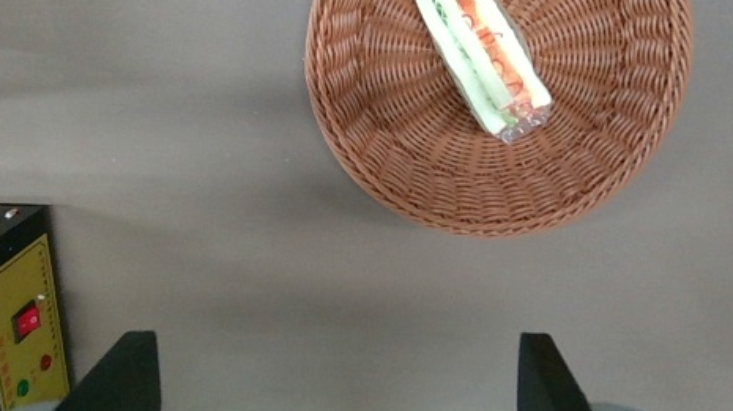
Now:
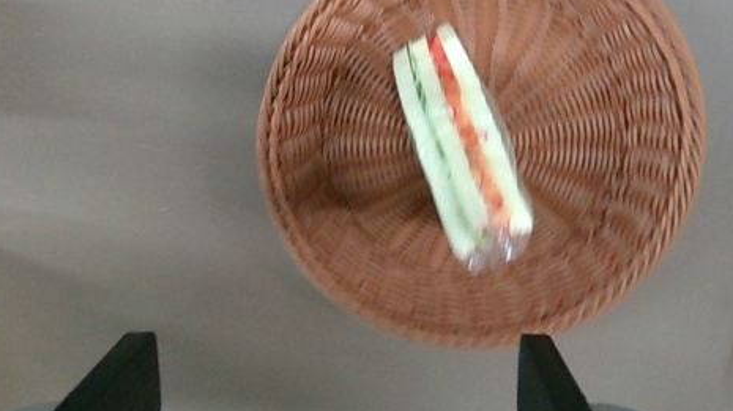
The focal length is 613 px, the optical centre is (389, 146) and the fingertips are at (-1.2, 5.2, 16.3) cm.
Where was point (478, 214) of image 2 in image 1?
[503, 95]
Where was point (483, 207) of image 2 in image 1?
[507, 89]
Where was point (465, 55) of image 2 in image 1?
out of view
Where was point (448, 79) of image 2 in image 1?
out of view
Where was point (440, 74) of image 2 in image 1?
out of view
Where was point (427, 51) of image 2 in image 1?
out of view
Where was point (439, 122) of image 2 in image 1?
[459, 30]
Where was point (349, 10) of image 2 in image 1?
out of view
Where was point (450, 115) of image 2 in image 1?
[468, 23]
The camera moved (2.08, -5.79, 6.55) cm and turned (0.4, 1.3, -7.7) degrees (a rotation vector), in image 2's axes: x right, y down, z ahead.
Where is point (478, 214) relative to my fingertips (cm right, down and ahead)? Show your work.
In image 1: (503, 95)
Lens distortion: small
With the camera's turn undone = (503, 95) rotated by (-0.4, -1.3, 7.7) degrees = (494, 114)
Parallax in y = 114 - 214 = -100 px
Pixels from centre = 114 - 146 = -32 px
Depth = (focal length * move down - pixels from centre * move ahead) / parallax = (613 * (-5.79) - (-32) * 6.55) / (-100) = (-3549.27 - (-209.6)) / (-100) = -3339.67 / (-100) = 33.4 cm
Right of the camera = (x - centre x) * depth / focal length = (478 - 389) * 33.4 / 613 = 4.8 cm
Down from the camera = (y - centre y) * depth / focal length = (214 - 146) * 33.4 / 613 = 3.7 cm
Offset = (right, down, depth) - fingertips = (4.8, 3.7, 33.4) - (-1.2, 5.2, 16.3) = (6.0, -1.5, 17.1) cm
Would the fingertips close on that exact spot? no
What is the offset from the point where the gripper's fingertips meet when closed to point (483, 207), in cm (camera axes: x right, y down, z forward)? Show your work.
In image 1: (507, 89)
Lens distortion: small
With the camera's turn undone = (507, 89) rotated by (-0.4, -1.3, 7.7) degrees = (499, 109)
Parallax in y = 109 - 207 = -98 px
Pixels from centre = 109 - 146 = -37 px
Depth = (focal length * move down - pixels from centre * move ahead) / parallax = (613 * (-5.79) - (-37) * 6.55) / (-98) = (-3549.27 - (-242.35)) / (-98) = -3306.92 / (-98) = 33.7 cm
Right of the camera = (x - centre x) * depth / focal length = (483 - 389) * 33.7 / 613 = 5.2 cm
Down from the camera = (y - centre y) * depth / focal length = (207 - 146) * 33.7 / 613 = 3.4 cm
Offset = (right, down, depth) - fingertips = (5.2, 3.4, 33.7) - (-1.2, 5.2, 16.3) = (6.4, -1.8, 17.4) cm
Would the fingertips close on that exact spot? no
